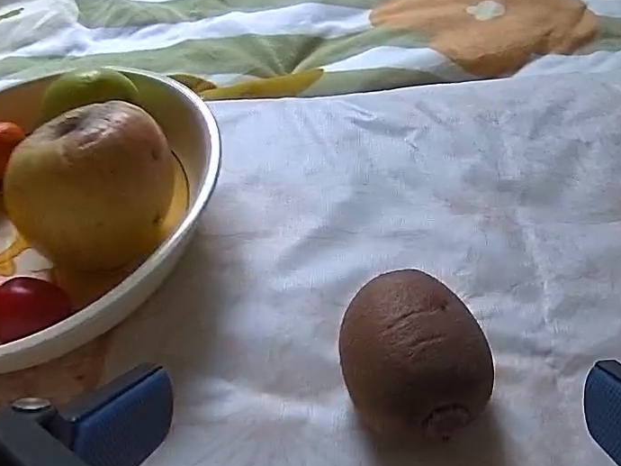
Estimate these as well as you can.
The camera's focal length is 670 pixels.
Suppose you stand behind the camera facing the same way. Which shoulder, right or left, is the brown kiwi farther from? Answer in JSON.
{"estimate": "left"}
If the robot turned its wrist camera as little as possible so that the white cloth at <598, 214> just slipped out of view, would it turn right or left? Answer in JSON.
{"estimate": "left"}
Which side of the image is free of the brown kiwi, right or left? Answer in JSON.
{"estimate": "left"}
